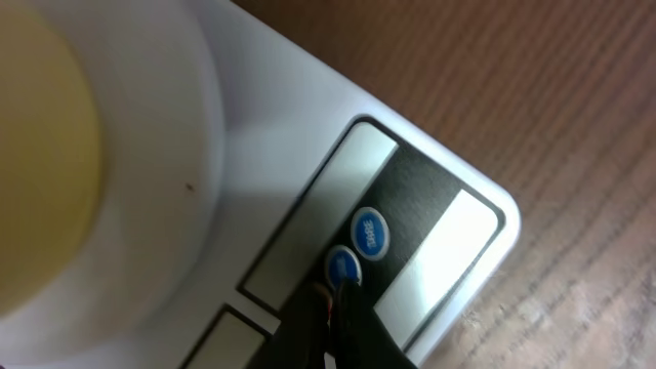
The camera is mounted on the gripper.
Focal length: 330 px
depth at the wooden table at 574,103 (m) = 0.111
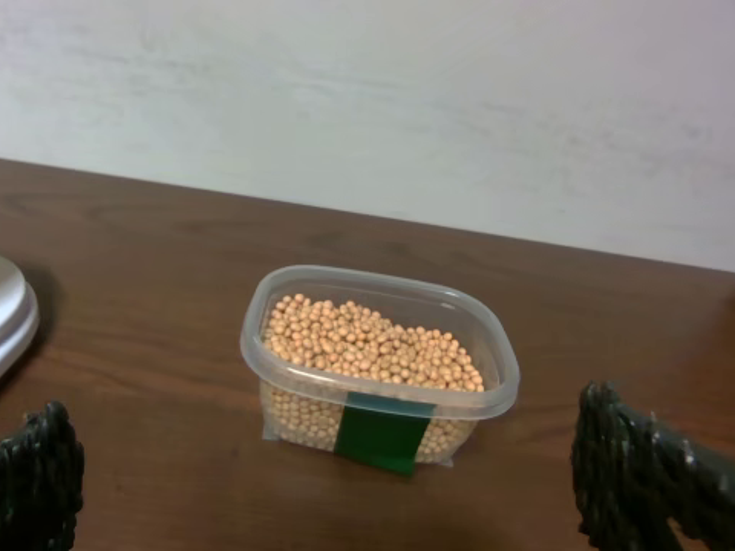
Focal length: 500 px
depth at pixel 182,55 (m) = 0.524
